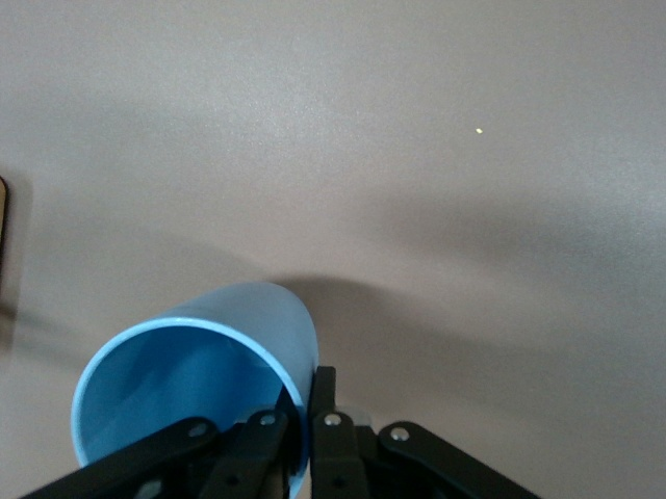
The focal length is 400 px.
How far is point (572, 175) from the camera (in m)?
0.21
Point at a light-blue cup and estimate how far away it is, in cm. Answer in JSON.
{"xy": [199, 379], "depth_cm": 18.9}
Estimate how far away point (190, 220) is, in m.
0.25
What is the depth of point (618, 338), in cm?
22.2
